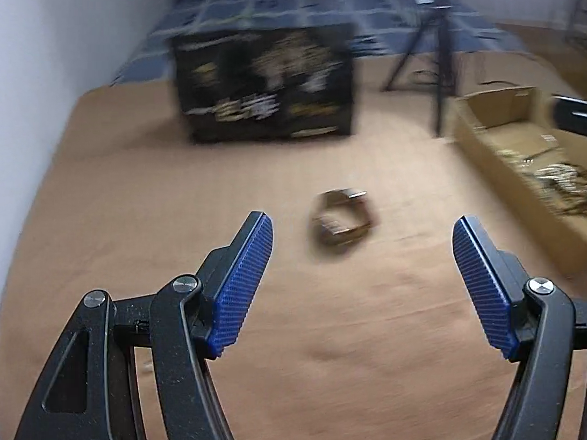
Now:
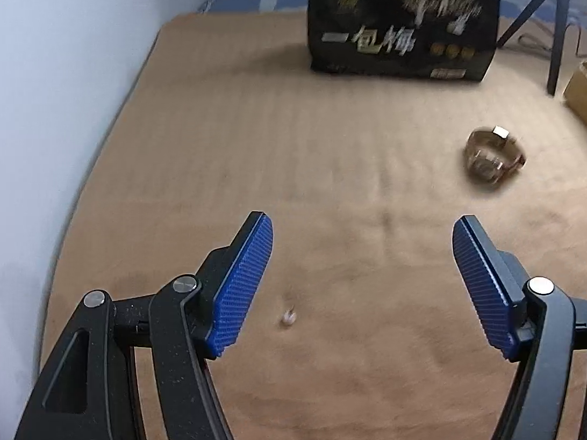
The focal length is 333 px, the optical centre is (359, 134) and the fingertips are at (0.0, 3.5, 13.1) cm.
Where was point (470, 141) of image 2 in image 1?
[317, 204]
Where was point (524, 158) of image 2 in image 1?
[373, 219]
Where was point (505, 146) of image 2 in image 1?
[357, 206]
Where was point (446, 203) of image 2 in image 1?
[285, 270]
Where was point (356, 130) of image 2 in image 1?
[215, 200]
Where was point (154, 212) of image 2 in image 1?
[61, 278]
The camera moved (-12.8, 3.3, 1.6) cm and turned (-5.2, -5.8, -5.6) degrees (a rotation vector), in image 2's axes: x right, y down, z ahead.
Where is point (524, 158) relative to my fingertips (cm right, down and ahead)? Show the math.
Same point in image 1: (373, 219)
Lens distortion: too large to triangulate
Estimated depth ≈ 31.1 cm
Right of the camera ≈ 16.9 cm
Down from the camera ≈ 2.5 cm
Offset = (right, down, depth) − fingertips = (16.9, 2.5, 31.1) − (0.0, 3.5, 13.1) = (16.9, -1.0, 18.0) cm
Is that point where the fingertips would close? no
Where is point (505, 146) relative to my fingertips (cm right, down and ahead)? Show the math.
Same point in image 1: (357, 206)
Lens distortion: too large to triangulate
Estimated depth ≈ 33.2 cm
Right of the camera ≈ 15.6 cm
Down from the camera ≈ 1.3 cm
Offset = (right, down, depth) − fingertips = (15.6, 1.3, 33.2) − (0.0, 3.5, 13.1) = (15.6, -2.2, 20.1) cm
Is that point where the fingertips would close? no
